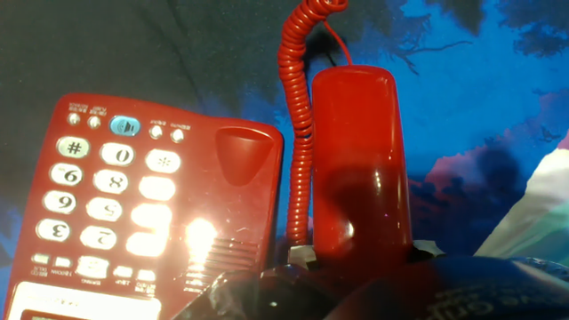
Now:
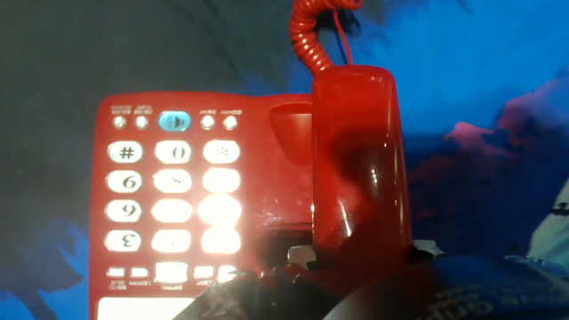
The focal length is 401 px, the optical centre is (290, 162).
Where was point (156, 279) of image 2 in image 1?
[77, 271]
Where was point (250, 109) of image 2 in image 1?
[198, 127]
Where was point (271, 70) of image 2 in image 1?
[227, 95]
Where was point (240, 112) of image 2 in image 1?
[189, 128]
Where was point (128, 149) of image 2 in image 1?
[76, 145]
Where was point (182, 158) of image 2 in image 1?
[125, 161]
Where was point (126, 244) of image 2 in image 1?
[56, 234]
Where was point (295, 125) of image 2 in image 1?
[239, 148]
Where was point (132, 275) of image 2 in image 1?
[56, 263]
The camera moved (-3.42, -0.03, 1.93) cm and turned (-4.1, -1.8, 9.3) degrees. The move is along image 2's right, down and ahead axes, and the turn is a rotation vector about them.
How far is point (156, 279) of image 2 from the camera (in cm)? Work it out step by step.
In image 1: (77, 271)
Lens distortion: small
Corrected for the turn = (77, 271) rotated by (4.1, 1.8, -9.3) degrees = (114, 270)
Parallax in x = 114 − 156 = -42 px
Pixels from centre = 114 − 290 = -176 px
Depth = (focal length × move right − pixels from centre × move ahead) / parallax = (401 × (-3.42) − (-176) × 1.93) / (-42) = (-1371.42 − (-339.68)) / (-42) = -1031.74 / (-42) = 24.6 cm
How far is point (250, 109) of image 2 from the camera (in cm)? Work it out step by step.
In image 1: (198, 127)
Lens distortion: small
Corrected for the turn = (198, 127) rotated by (4.1, 1.8, -9.3) degrees = (204, 113)
Parallax in x = 204 − 250 = -46 px
Pixels from centre = 204 − 290 = -86 px
Depth = (focal length × move right − pixels from centre × move ahead) / parallax = (401 × (-3.42) − (-86) × 1.93) / (-46) = (-1371.42 − (-165.98)) / (-46) = -1205.44 / (-46) = 26.2 cm
